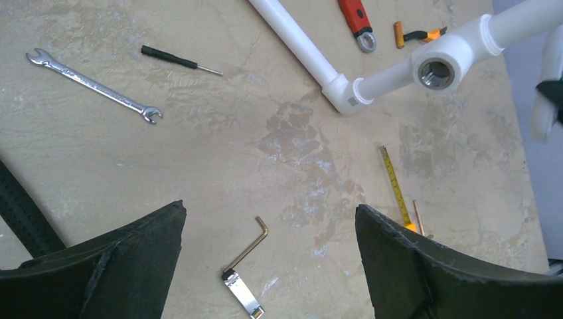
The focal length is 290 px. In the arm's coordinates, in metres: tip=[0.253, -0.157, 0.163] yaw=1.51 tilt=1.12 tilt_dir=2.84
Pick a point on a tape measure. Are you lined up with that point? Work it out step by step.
Tape measure: pixel (388, 164)
Going straight down, the gripper lands at: (208, 216)
Offset right in the image ≈ 0.240 m
Offset up in the image ≈ 0.077 m
Image right, in the arm's axes = (cos(yaw), sin(yaw)) = (cos(1.51), sin(1.51)) = (0.061, 0.998)
Image up, in the arm's axes = (-sin(yaw), cos(yaw)) = (-0.998, 0.061)
Move = offset right × image right + offset up × image up = 0.240 × (0.061, 0.998) + 0.077 × (-0.998, 0.061) = (-0.062, 0.244) m
New position = tip + move = (0.253, -0.157) + (-0.062, 0.244) = (0.191, 0.087) m
Distance to move = √((-0.062)² + 0.244²) = 0.252 m
Lined up (within 0.02 m)? 0.252 ≥ 0.02, so no
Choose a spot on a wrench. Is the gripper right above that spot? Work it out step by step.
Wrench: pixel (44, 61)
Going straight down, the gripper lands at: (208, 216)
Offset right in the image ≈ -0.145 m
Offset up in the image ≈ 0.122 m
Image right, in the arm's axes = (cos(yaw), sin(yaw)) = (cos(1.51), sin(1.51)) = (0.061, 0.998)
Image up, in the arm's axes = (-sin(yaw), cos(yaw)) = (-0.998, 0.061)
Move = offset right × image right + offset up × image up = -0.145 × (0.061, 0.998) + 0.122 × (-0.998, 0.061) = (-0.131, -0.137) m
New position = tip + move = (0.253, -0.157) + (-0.131, -0.137) = (0.122, -0.294) m
Distance to move = √((-0.131)² + (-0.137)²) = 0.190 m
Lined up (within 0.02 m)? 0.190 ≥ 0.02, so no
